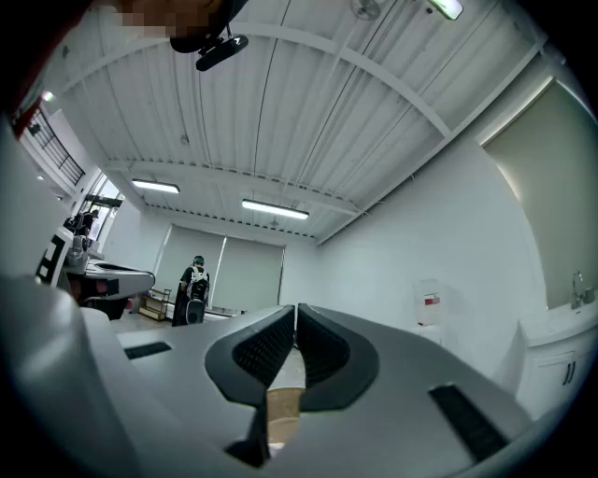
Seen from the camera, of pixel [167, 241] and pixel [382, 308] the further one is pixel [167, 241].
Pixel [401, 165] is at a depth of 1.57 m.
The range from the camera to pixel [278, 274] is 3.78 m.
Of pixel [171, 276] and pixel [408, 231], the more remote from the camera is pixel [171, 276].
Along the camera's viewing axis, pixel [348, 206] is 2.44 m out.
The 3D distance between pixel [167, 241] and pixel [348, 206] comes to 4.71 m.
